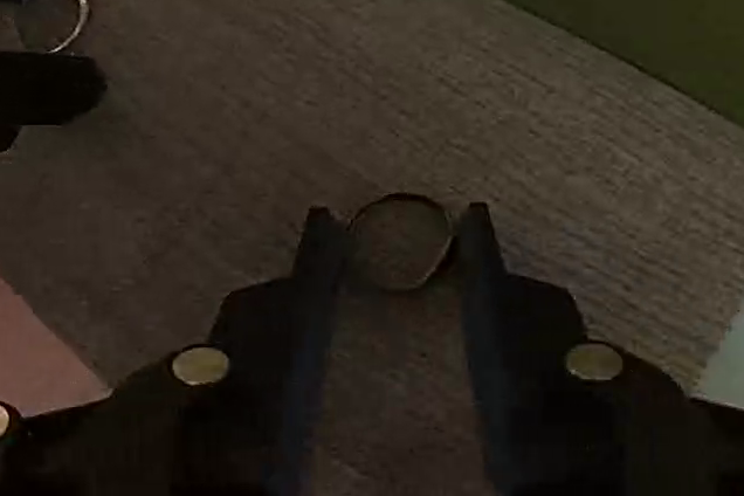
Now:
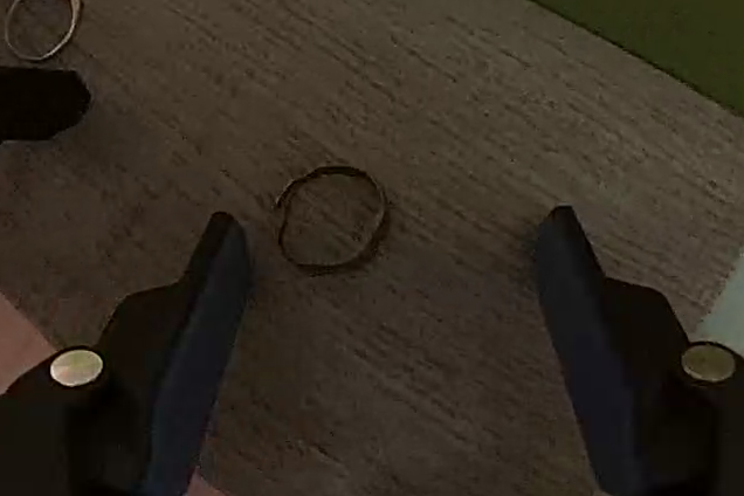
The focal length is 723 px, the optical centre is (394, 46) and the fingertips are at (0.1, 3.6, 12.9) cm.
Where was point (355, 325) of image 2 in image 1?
[384, 345]
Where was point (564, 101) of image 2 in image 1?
[587, 125]
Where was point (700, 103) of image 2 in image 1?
[719, 125]
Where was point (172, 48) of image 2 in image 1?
[196, 72]
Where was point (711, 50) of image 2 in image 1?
[735, 79]
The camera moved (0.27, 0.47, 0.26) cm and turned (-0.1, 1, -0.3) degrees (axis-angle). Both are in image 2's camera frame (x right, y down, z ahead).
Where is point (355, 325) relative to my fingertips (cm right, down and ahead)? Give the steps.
Same point in image 1: (384, 345)
Lens distortion: too large to triangulate
Depth by eye ≈ 11.9 cm
Right of the camera ≈ -0.7 cm
Down from the camera ≈ 4.9 cm
From the fingertips = (right, down, depth) - fingertips = (-0.7, 4.9, 11.9) - (0.1, 3.6, 12.9) = (-0.8, 1.3, -1.0) cm
Is that point where the fingertips would close? yes
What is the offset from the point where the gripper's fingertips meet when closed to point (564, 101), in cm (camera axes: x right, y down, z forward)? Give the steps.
Same point in image 1: (587, 125)
Lens distortion: too large to triangulate
Depth by eye ≈ 13.8 cm
Right of the camera = (x - centre x) * depth / focal length = (564 - 394) * 13.8 / 723 = 3.2 cm
Down from the camera = (y - centre y) * depth / focal length = (101 - 46) * 13.8 / 723 = 1.0 cm
From the fingertips = (right, down, depth) - fingertips = (3.2, 1.0, 13.8) - (0.1, 3.6, 12.9) = (3.1, -2.6, 0.9) cm
Is that point where the fingertips would close? no
